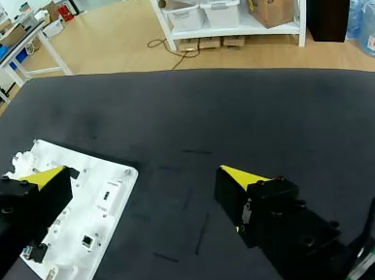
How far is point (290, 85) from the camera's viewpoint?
0.313 m

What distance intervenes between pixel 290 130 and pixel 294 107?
4.4 centimetres

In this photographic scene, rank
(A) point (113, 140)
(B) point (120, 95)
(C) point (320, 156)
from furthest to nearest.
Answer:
1. (B) point (120, 95)
2. (A) point (113, 140)
3. (C) point (320, 156)

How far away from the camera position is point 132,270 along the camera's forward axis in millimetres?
231

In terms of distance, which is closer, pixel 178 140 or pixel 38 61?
pixel 178 140

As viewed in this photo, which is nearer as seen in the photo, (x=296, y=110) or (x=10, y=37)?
(x=296, y=110)

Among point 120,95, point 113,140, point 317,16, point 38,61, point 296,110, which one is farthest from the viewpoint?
point 38,61

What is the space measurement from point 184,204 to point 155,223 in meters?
0.046

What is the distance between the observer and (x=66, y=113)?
43.7 cm

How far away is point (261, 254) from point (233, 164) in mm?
131

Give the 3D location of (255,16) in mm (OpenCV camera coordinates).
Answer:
(560, -899, 1311)

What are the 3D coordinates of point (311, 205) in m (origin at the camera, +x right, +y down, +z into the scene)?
(0.159, 0.091, 0.218)

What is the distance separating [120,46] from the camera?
1.805 meters

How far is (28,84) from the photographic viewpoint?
598 mm

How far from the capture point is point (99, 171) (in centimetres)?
32.2

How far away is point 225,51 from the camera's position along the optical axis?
4.674 feet

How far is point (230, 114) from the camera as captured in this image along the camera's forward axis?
321 mm

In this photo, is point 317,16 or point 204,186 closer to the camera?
point 204,186

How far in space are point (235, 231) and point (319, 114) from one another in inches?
8.15

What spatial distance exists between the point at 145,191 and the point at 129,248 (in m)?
0.090

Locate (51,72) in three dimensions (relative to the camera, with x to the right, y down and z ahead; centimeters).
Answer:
(-154.5, -72.2, 189.4)

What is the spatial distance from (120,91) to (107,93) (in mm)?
38

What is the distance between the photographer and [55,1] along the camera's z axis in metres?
2.512
